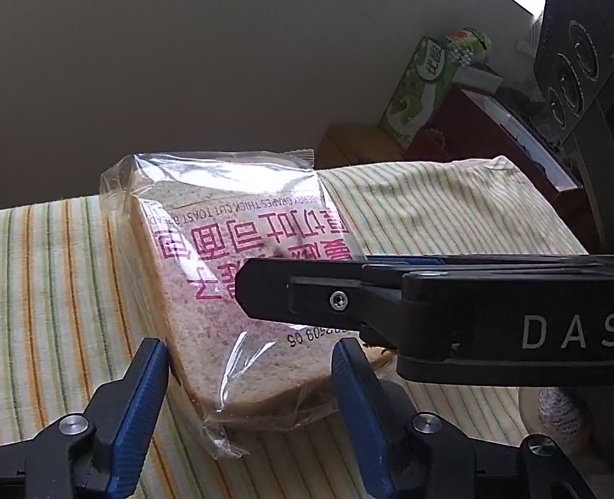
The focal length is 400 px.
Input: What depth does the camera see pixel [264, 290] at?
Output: 113 millimeters
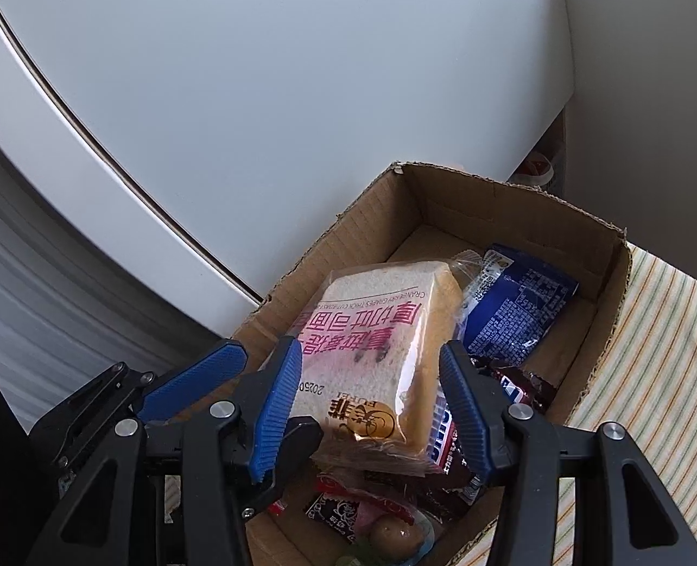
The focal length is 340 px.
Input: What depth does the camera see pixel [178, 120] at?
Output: 158 millimeters
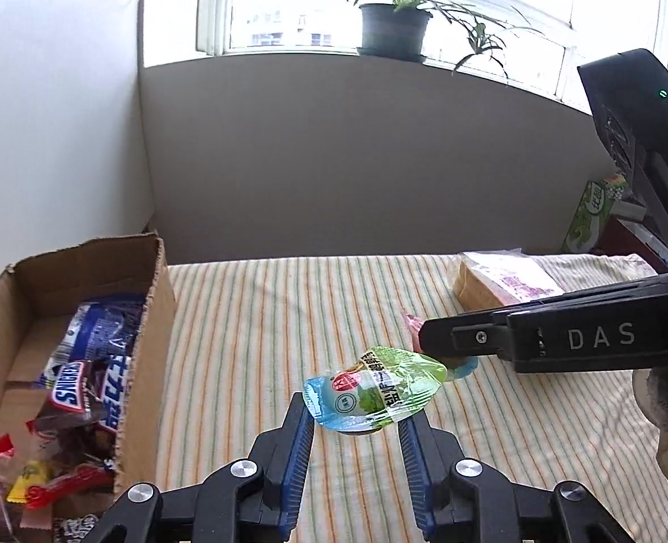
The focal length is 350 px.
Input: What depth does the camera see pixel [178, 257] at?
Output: 768 millimeters
